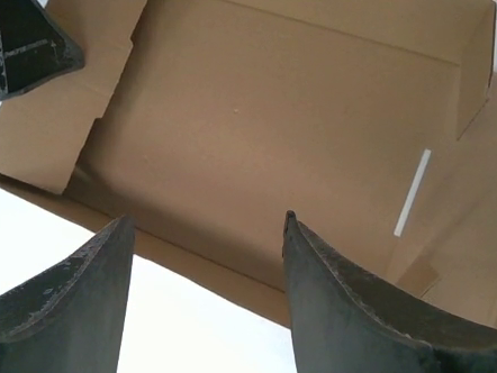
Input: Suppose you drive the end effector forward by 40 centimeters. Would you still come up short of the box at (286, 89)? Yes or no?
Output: no
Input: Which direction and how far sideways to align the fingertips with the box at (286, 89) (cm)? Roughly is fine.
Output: right: 5
